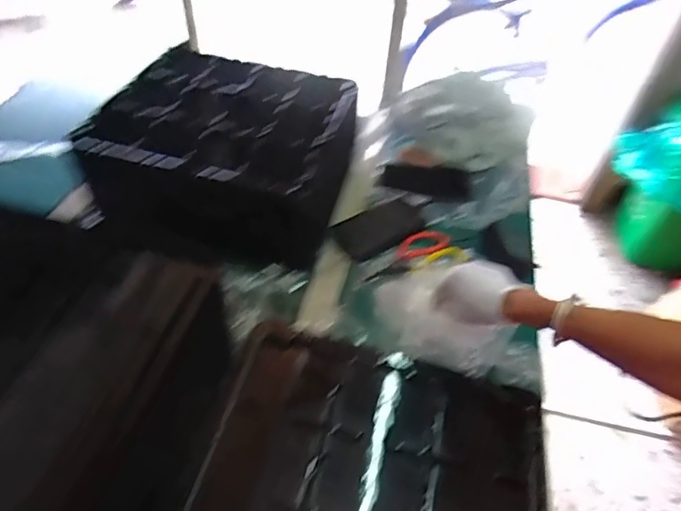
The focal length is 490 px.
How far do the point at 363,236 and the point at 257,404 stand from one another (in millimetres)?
342

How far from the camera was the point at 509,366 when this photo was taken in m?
0.66

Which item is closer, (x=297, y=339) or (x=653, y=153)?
(x=297, y=339)

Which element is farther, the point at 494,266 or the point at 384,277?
the point at 384,277

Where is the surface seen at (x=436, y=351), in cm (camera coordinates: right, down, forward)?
(12.3, 12.3, 62.8)

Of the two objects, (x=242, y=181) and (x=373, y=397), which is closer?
(x=373, y=397)

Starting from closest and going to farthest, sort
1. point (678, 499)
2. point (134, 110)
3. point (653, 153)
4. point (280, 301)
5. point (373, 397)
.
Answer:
point (373, 397), point (280, 301), point (134, 110), point (678, 499), point (653, 153)

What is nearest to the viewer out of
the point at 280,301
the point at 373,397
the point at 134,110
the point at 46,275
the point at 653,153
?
the point at 46,275

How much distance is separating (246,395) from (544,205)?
1830 millimetres

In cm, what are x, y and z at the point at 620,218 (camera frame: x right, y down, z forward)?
(108.9, -14.3, 190.5)

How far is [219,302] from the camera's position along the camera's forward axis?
579mm

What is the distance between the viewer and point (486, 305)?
0.56 metres

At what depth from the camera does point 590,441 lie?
1364mm

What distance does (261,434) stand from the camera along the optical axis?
50.4 cm

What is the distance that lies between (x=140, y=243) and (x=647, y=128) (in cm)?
166.8

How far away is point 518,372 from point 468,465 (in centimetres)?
19.3

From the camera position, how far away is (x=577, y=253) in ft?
6.14

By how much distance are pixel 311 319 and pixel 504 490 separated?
31.1cm

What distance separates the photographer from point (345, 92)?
81.6 cm

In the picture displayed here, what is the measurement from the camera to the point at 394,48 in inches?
34.58

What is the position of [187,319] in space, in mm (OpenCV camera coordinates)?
(-178, 74, 568)

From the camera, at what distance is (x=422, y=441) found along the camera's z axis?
50.6cm

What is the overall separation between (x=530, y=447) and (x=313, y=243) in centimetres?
39.5
